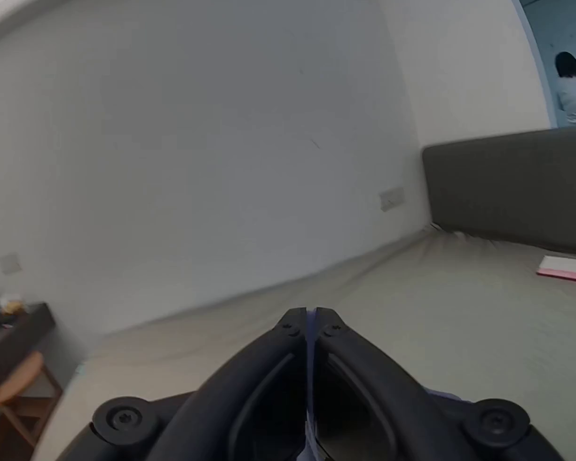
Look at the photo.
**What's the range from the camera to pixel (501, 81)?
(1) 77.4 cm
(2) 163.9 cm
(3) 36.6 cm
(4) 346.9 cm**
1

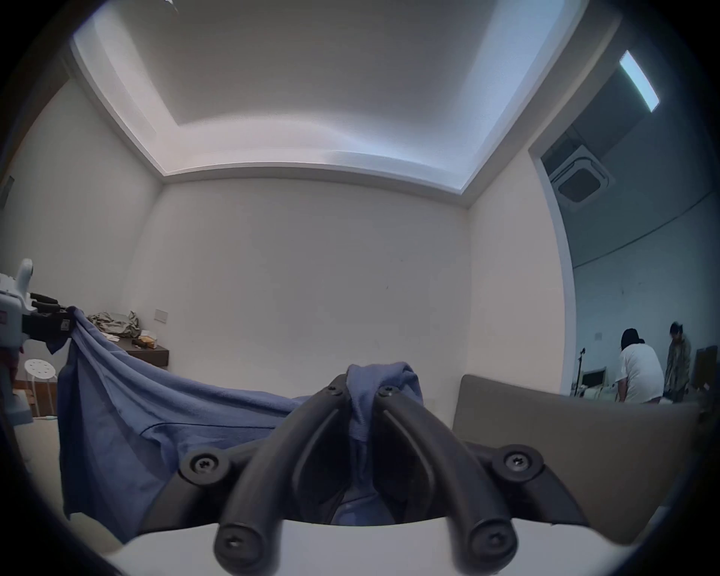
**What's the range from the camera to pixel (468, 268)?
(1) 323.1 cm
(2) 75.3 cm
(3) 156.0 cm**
3

